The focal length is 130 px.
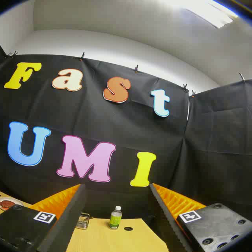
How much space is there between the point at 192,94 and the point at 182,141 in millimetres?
630

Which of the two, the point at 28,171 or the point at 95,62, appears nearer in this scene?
the point at 28,171

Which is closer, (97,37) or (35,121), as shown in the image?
(35,121)

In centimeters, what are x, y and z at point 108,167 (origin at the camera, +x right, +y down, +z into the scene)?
(-11.4, 30.8, 79.6)

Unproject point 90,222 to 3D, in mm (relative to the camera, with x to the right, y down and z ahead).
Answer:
(-220, 696, 569)

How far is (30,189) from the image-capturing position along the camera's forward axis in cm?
58.6

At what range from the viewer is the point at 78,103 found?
2.712ft

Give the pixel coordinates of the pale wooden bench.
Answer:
(116, 238)

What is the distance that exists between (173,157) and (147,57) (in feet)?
4.453

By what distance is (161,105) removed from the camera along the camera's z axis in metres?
1.057

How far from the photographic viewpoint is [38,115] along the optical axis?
72.0 cm

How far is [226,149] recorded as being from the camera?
68.0 centimetres

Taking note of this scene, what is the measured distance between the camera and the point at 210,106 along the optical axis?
0.941 meters

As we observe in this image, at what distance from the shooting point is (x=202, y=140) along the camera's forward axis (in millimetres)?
902

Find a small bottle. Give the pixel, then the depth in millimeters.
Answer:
(115, 217), 527 millimeters

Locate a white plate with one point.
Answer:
(8, 203)

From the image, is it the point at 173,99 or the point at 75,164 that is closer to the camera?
the point at 75,164

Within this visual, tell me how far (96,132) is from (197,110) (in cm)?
91.5

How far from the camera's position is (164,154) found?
963 millimetres

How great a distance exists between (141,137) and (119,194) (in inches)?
19.74
